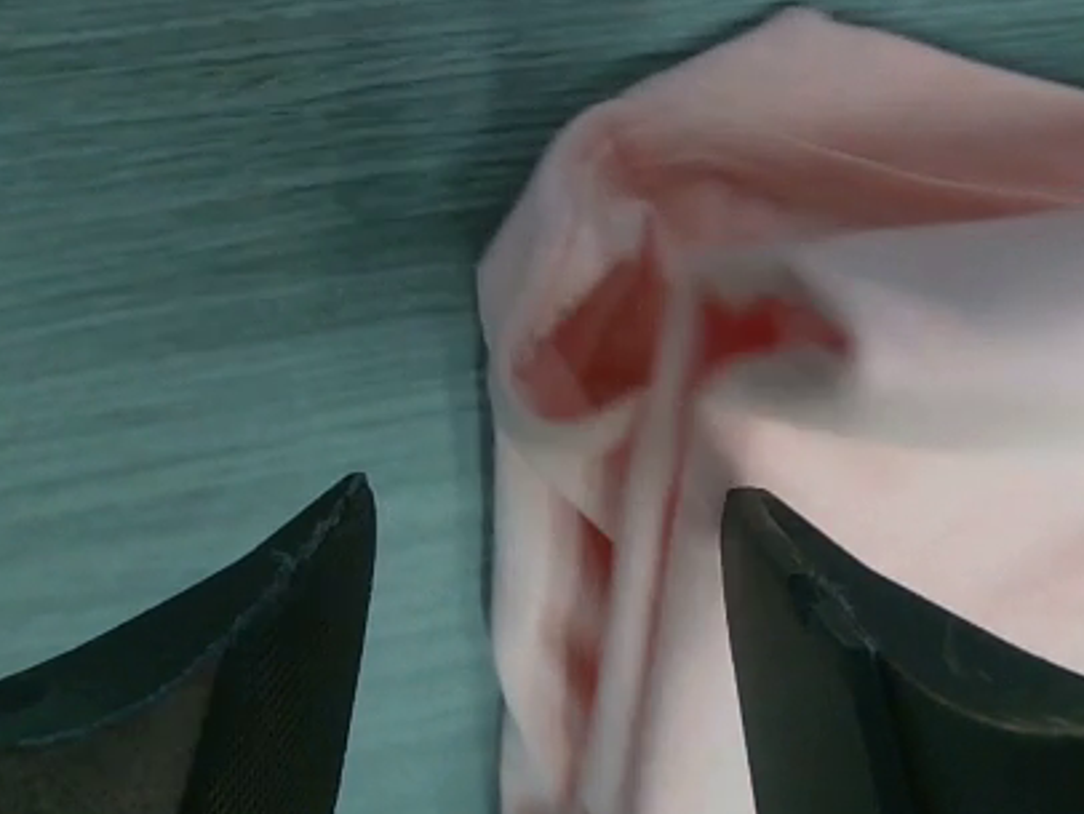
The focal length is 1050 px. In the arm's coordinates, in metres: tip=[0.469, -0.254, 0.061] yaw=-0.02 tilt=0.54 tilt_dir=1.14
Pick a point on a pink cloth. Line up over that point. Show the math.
Pink cloth: pixel (1077, 350)
Going straight down, the gripper lands at: (532, 449)
Offset right in the image: about 0.076 m
Offset up in the image: about 0.019 m
Image right, in the arm's axes = (cos(yaw), sin(yaw)) = (cos(-0.02), sin(-0.02)) = (1.000, -0.020)
Image up, in the arm's axes = (-sin(yaw), cos(yaw)) = (0.020, 1.000)
Move = offset right * image right + offset up * image up = 0.076 * (1.000, -0.020) + 0.019 * (0.020, 1.000) = (0.076, 0.017) m
Target = tip + move = (0.469, -0.254) + (0.076, 0.017) = (0.545, -0.237) m
Length of the move = sqrt(0.076^2 + 0.017^2) = 0.078 m
Already lined up (within 0.02 m)? 0.078 >= 0.02, so no
